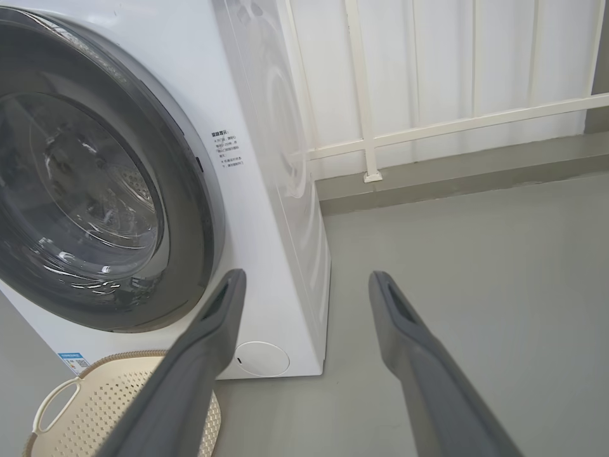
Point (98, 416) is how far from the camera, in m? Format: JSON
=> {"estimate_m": 0.565}
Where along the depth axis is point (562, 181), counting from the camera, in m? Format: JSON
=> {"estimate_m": 1.038}
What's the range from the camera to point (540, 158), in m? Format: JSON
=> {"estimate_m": 1.050}
